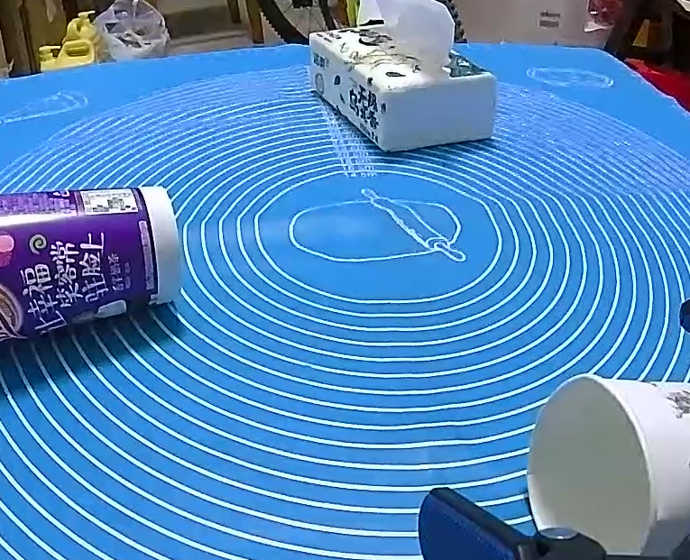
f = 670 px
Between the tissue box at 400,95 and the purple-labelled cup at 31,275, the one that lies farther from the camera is the tissue box.
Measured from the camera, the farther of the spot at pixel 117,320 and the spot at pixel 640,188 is the spot at pixel 640,188.
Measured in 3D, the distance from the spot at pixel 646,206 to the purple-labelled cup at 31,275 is 36.6 cm.
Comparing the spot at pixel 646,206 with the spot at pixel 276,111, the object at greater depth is the spot at pixel 276,111.
